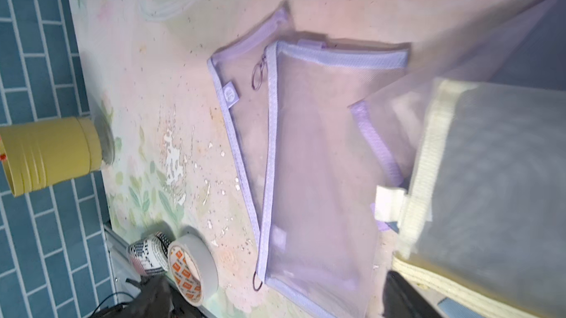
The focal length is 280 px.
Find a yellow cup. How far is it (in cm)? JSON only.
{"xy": [48, 152], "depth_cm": 47.9}
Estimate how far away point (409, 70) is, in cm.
18.5
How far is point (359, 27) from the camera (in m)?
0.201
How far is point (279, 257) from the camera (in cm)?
29.5
